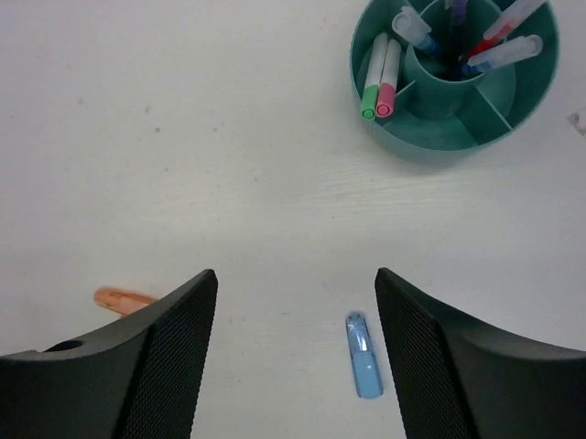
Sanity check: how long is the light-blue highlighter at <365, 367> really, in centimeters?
8.9 cm
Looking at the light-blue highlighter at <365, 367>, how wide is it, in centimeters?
2.4 cm
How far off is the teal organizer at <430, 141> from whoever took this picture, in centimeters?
33.7 cm
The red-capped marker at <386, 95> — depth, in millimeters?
259 mm
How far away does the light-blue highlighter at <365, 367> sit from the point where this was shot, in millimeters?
362 mm
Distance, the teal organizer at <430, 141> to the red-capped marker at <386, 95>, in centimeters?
9.9 cm
